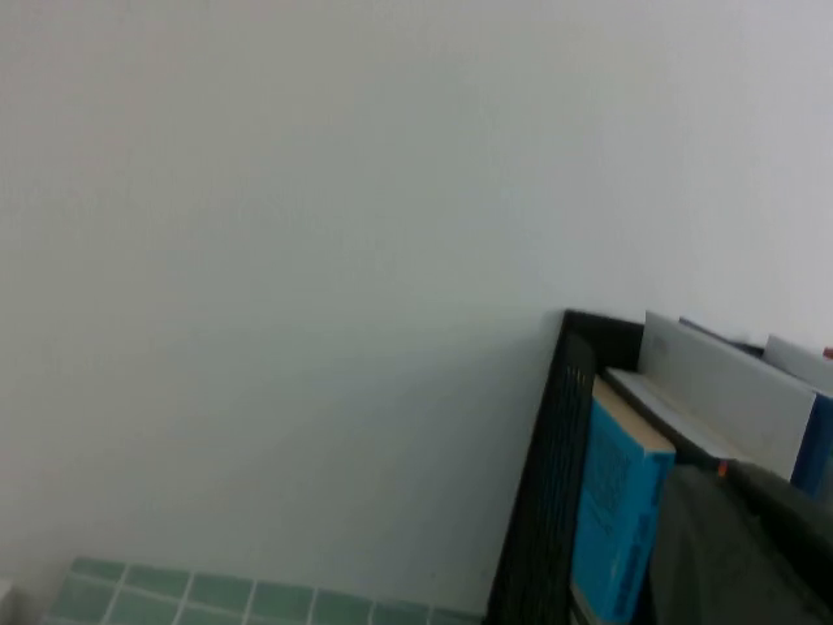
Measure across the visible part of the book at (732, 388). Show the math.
Actual size: about 5.3 cm
Opposite edges: (711, 429), (750, 355)
Size in pixels = sqrt((750 - 711)^2 + (429 - 355)^2) = 84 px
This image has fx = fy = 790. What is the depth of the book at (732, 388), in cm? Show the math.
Depth = focal length * actual size / size in pixels = 790 * 5.3 / 84 = 49.8 cm
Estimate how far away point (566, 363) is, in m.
0.614
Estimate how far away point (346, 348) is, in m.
0.604
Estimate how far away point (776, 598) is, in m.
0.078
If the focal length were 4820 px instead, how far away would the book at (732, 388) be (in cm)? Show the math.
Depth = focal length * actual size / size in pixels = 4820 * 5.3 / 84 = 304.1 cm
